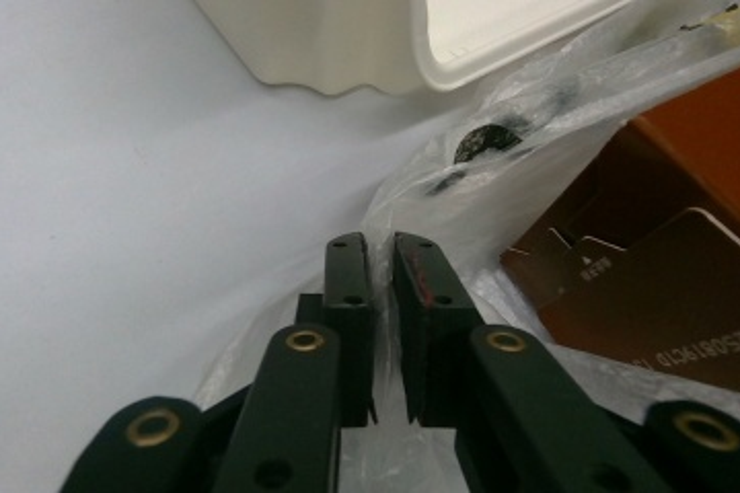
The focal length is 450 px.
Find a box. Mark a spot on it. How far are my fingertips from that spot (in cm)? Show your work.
Where the fingertips would meet: at (373, 276), depth ≈ 11.4 cm
Box: at (658, 278), depth ≈ 7.8 cm
Forward = object depth - fingertip depth = 7.8 - 11.4 = -3.6 cm
Right of the fingertips ≈ 4.7 cm
Down from the fingertips ≈ -0.2 cm
Straight-line distance = sqrt(forward^2 + right^2 + down^2) = sqrt((-3.6)^2 + 4.7^2 + (-0.2)^2) = 5.9 cm
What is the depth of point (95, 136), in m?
0.133
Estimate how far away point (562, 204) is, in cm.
8.3
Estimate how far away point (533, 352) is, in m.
0.063
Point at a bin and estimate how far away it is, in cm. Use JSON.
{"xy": [342, 52], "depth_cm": 12.4}
